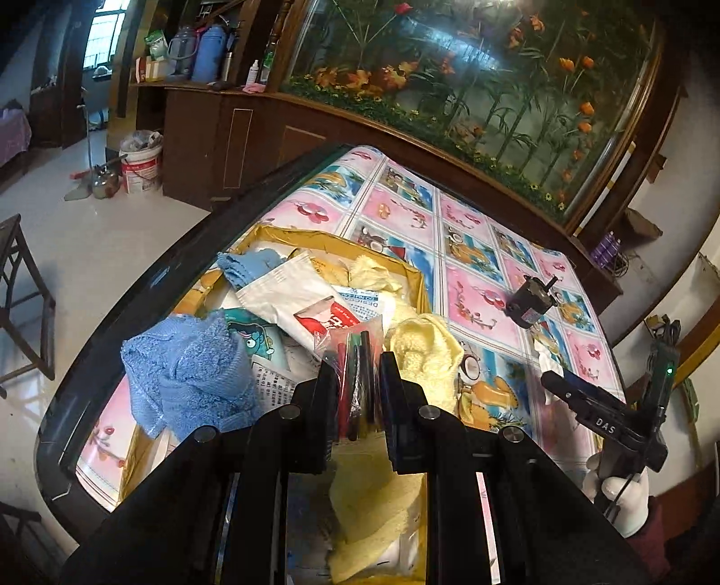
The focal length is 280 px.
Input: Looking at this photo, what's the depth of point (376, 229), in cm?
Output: 41.2 cm or so.
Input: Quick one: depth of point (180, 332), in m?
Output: Maybe 0.132 m.
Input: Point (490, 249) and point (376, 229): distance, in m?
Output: ~0.279 m
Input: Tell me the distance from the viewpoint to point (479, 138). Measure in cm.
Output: Point (479, 138) sits about 115.6 cm away.
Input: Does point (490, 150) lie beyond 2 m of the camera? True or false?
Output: False.
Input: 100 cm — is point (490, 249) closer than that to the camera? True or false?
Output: True.
